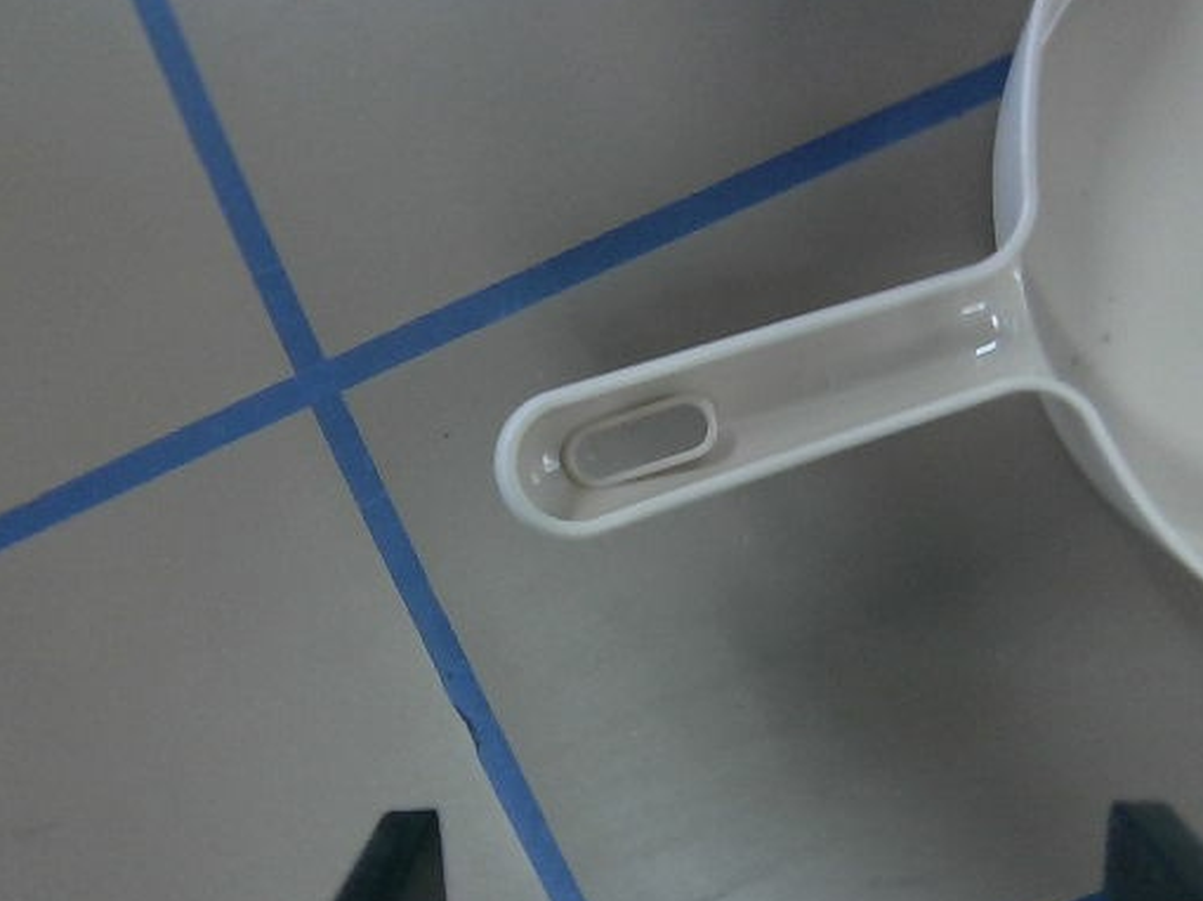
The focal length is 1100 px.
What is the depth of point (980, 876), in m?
0.330
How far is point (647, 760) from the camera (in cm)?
32.9
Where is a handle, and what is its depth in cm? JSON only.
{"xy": [623, 446], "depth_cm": 24.5}
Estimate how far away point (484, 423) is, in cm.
31.6
